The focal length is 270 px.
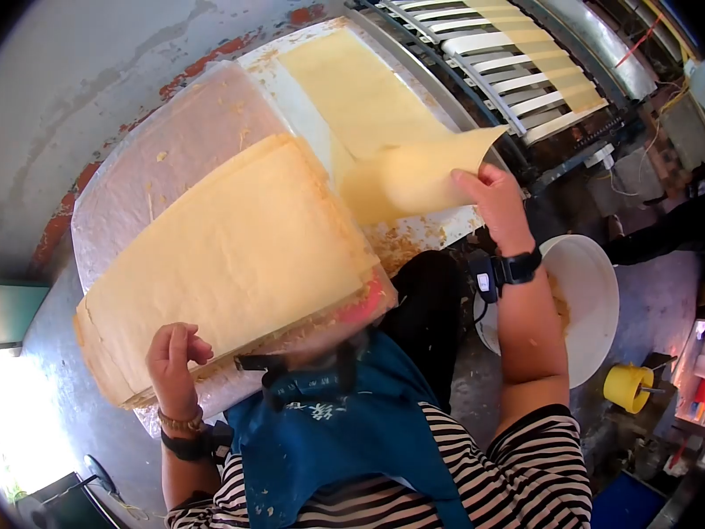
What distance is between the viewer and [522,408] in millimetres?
241

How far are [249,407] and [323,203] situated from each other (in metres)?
0.411

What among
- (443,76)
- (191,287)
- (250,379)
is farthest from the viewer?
(443,76)

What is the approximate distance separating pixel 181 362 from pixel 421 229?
22.05 inches

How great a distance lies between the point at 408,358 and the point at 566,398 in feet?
0.942

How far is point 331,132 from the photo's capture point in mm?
649

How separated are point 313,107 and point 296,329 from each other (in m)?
0.589

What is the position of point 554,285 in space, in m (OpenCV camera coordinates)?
(0.776, 0.080, 0.826)

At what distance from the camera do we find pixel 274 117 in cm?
51.2

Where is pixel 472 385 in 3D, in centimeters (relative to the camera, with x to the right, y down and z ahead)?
(47.9, 47.7, 92.0)

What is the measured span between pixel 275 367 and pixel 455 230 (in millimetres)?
502

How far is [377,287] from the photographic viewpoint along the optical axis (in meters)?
0.483

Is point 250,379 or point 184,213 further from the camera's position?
point 250,379

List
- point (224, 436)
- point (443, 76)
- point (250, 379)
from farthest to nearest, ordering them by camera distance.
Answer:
1. point (443, 76)
2. point (250, 379)
3. point (224, 436)

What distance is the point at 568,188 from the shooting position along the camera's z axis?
877mm

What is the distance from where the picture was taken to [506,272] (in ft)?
1.002

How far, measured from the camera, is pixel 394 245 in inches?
24.67

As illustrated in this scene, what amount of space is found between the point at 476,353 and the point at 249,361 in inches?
33.03

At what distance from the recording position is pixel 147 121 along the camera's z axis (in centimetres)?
52.5

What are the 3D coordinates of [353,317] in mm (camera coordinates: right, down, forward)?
(2, 94, 478)

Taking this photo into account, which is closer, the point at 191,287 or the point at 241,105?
the point at 191,287

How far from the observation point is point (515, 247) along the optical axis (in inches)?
11.41

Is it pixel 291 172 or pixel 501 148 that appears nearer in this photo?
pixel 291 172
